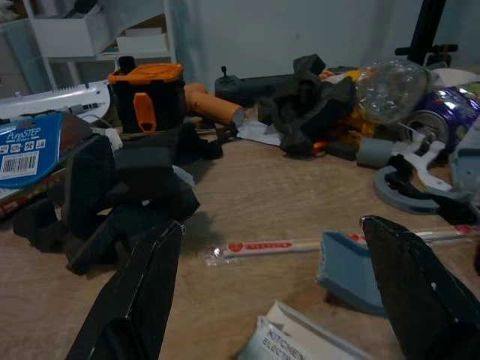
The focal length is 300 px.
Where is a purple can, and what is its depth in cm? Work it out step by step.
Location: (445, 114)
Edge pixels: (429, 94), (471, 125)
Size in the image = sqrt((471 - 429)^2 + (125 - 94)^2) = 52 px
Real size ≈ 5.3 cm
Depth = focal length * real size / size in the image = 300 * 5.3 / 52 = 30.6 cm
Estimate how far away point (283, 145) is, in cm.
32.4
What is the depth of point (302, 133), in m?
0.313
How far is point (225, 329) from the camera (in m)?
0.173
